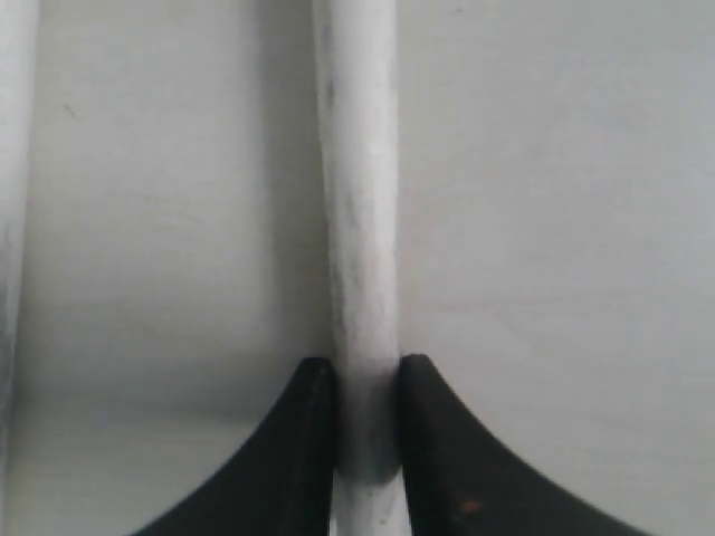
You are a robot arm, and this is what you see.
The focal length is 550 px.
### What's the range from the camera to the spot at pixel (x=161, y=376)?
around 12.5 cm

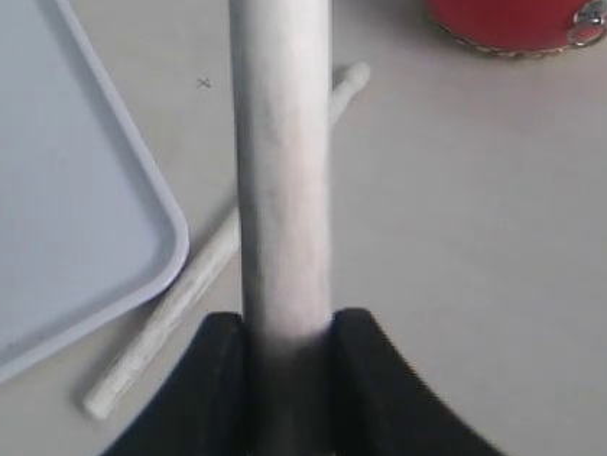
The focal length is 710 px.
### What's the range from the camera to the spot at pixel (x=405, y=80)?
around 39.3 cm

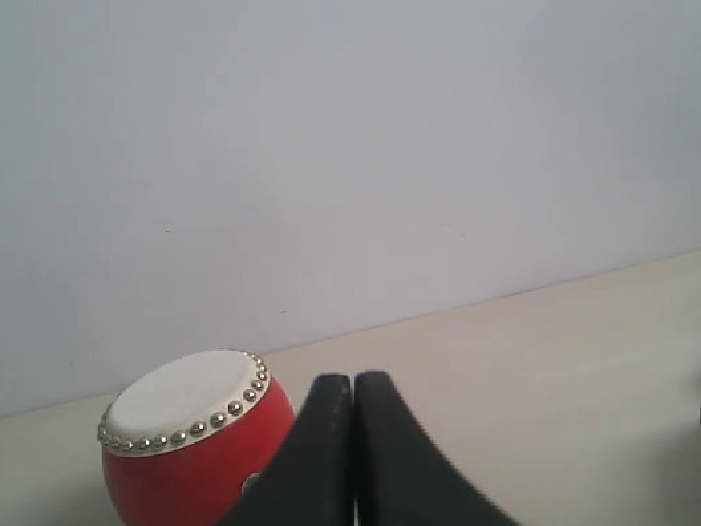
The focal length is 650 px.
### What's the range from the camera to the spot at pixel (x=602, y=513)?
around 40.3 cm

